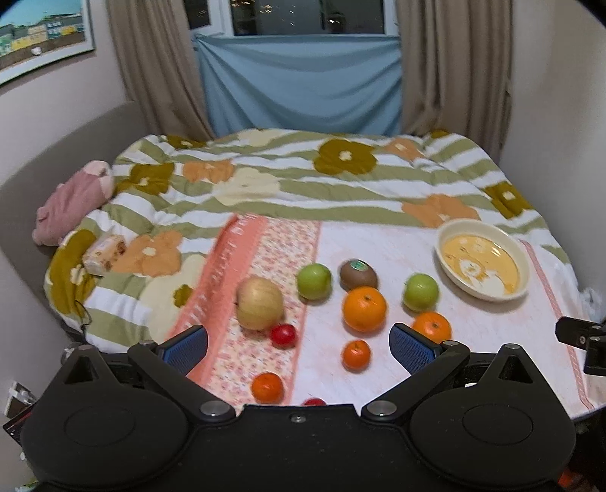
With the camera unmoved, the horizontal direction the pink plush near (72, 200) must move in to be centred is right.
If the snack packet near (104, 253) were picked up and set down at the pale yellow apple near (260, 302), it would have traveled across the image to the right.
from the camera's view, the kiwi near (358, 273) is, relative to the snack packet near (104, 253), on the right.
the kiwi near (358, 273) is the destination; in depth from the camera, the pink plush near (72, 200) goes closer
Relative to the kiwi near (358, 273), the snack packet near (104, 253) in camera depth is farther.
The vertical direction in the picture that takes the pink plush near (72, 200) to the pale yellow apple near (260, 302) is down.
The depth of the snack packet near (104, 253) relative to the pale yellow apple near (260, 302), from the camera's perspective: farther.
